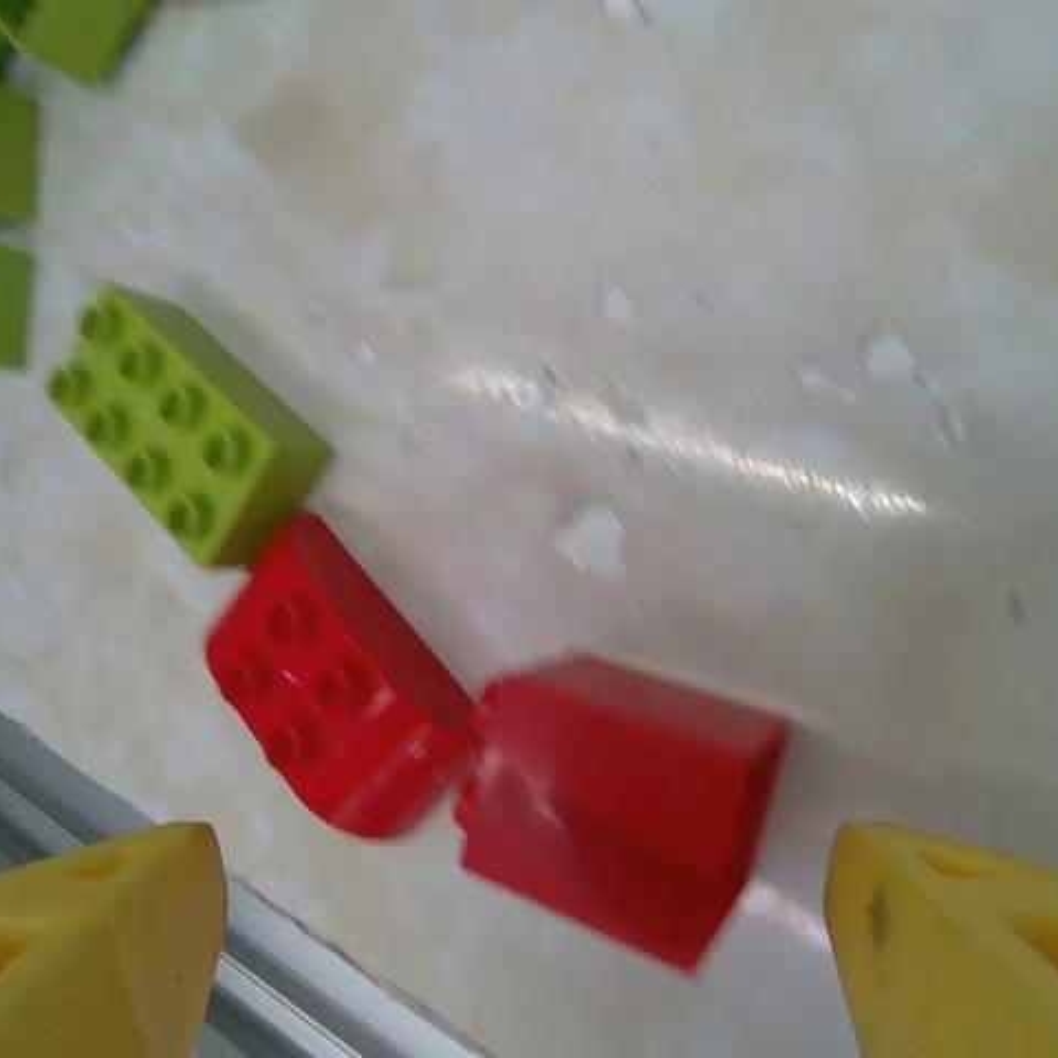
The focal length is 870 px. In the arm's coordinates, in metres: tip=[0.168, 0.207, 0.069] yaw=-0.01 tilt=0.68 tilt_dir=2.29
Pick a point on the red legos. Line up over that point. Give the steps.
Red legos: at (620, 805)
Spot straight below the gripper: (623, 803)
Error right in the picture ≈ 0.000 m
Error up in the picture ≈ -0.001 m
Picture right, in the arm's axes = (cos(yaw), sin(yaw)) = (cos(-0.01), sin(-0.01)) = (1.000, -0.010)
Picture up, in the arm's axes = (-sin(yaw), cos(yaw)) = (0.010, 1.000)
Move = error right · picture right + error up · picture up = 0.000 · (1.000, -0.010) + (-0.001) · (0.010, 1.000) = (0.000, -0.001) m
New position = tip + move = (0.168, 0.207) + (0.000, -0.001) = (0.168, 0.206) m
Distance to move = √(0.000² + (-0.001)²) = 0.001 m
Lined up before the move (within 0.02 m)? 0.001 < 0.02, so yes
